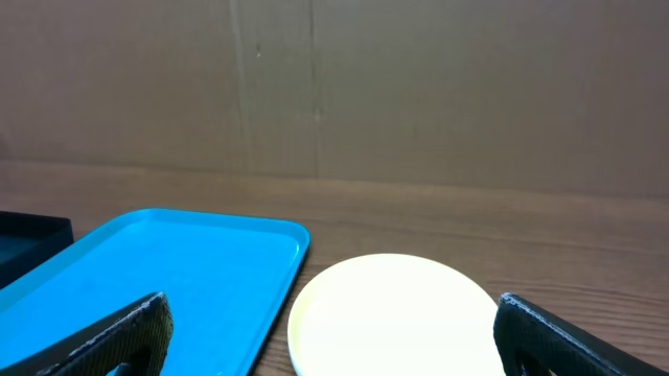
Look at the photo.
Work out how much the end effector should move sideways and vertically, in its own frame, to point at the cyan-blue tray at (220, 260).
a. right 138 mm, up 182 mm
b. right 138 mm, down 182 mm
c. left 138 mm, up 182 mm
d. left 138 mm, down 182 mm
d
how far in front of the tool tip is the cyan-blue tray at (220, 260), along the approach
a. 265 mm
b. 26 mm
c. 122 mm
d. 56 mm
a
